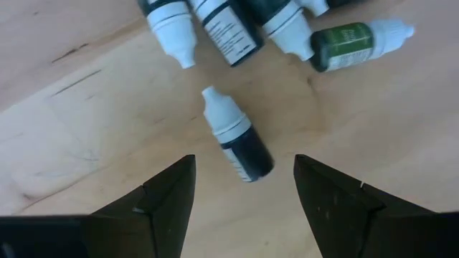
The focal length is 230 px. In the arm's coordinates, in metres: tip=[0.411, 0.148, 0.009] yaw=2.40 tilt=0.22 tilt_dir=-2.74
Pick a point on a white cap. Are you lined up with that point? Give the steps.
White cap: at (226, 116)
Going straight down, the gripper lands at: (250, 166)
Error right in the image ≈ -0.012 m
Error up in the image ≈ 0.024 m
Image right, in the arm's axes = (cos(yaw), sin(yaw)) = (cos(2.40), sin(2.40)) = (-0.737, 0.675)
Image up, in the arm's axes = (-sin(yaw), cos(yaw)) = (-0.675, -0.737)
Move = error right × image right + error up × image up = -0.012 × (-0.737, 0.675) + 0.024 × (-0.675, -0.737) = (-0.007, -0.026) m
New position = tip + move = (0.411, 0.148) + (-0.007, -0.026) = (0.404, 0.122) m
Length of the move = √((-0.007)² + (-0.026)²) = 0.027 m
Lined up (within 0.02 m)? 0.027 ≥ 0.02, so no
